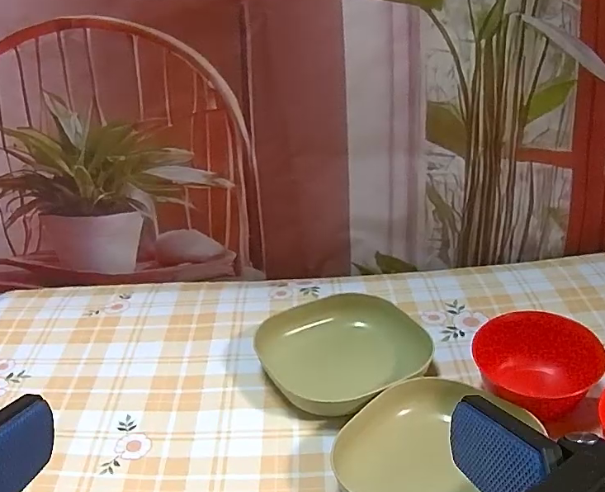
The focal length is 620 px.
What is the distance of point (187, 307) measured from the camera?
687mm

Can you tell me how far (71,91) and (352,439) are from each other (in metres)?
0.53

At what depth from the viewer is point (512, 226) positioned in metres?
0.78

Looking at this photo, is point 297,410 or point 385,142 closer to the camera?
point 297,410

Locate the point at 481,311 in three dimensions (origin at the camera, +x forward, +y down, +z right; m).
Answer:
(0.644, 0.070, 0.193)

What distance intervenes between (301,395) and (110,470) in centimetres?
17.1

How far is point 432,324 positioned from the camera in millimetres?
628

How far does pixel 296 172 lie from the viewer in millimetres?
763

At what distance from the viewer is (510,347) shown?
0.54m

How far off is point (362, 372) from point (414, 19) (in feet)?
1.30

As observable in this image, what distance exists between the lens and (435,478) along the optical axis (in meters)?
0.44

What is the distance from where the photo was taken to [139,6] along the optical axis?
658mm

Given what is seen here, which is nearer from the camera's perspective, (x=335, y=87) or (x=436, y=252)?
(x=335, y=87)

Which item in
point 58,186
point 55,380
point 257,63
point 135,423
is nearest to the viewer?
point 135,423

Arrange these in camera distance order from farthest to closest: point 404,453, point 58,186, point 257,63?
1. point 58,186
2. point 257,63
3. point 404,453

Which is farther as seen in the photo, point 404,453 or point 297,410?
point 297,410

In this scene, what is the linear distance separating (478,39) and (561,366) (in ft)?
1.25

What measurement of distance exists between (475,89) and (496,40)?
0.214 ft

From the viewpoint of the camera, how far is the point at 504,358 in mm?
536

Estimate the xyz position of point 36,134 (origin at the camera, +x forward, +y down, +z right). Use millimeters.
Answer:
(731, -145, -338)

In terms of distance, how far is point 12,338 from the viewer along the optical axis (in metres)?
0.64

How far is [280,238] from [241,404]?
0.31 meters

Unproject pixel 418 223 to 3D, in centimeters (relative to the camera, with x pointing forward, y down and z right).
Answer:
(79.0, -2.9, 15.1)
